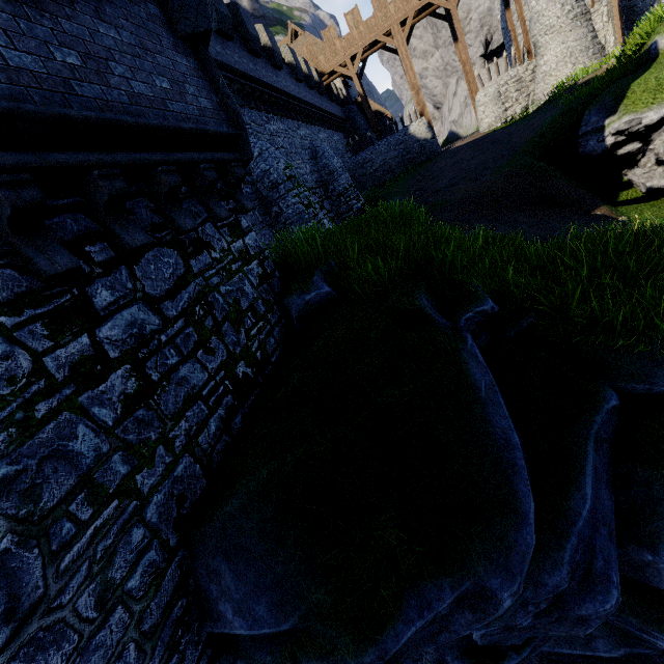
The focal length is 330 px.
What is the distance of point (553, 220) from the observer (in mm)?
11391

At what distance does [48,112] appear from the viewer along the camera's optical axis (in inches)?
119

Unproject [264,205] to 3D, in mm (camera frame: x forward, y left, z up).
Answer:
(13586, 2781, 5158)

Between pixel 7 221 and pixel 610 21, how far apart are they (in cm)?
3186

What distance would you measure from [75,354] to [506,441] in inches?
173

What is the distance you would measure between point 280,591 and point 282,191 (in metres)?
13.5

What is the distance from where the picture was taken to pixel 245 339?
5391 mm

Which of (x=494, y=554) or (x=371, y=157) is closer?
(x=494, y=554)

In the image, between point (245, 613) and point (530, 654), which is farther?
point (530, 654)

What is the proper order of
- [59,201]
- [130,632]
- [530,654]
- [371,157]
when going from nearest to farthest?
[130,632] < [59,201] < [530,654] < [371,157]

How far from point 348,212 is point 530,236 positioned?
15.1 metres

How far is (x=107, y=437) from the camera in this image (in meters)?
3.13

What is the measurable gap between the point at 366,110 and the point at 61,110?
30.2 metres

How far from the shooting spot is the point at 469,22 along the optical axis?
4481 cm

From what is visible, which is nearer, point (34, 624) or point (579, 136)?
point (34, 624)

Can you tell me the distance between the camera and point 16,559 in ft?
7.75

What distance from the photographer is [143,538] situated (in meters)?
3.14

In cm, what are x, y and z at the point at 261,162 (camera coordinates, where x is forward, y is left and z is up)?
(1346, 284, 688)

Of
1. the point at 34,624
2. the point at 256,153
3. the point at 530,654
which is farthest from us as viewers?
the point at 256,153

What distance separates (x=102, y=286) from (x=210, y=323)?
148 cm

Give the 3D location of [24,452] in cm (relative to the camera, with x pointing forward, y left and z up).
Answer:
(258, 239, -94)

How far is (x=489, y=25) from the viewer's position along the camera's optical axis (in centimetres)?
4362

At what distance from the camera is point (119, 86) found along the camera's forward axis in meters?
4.01
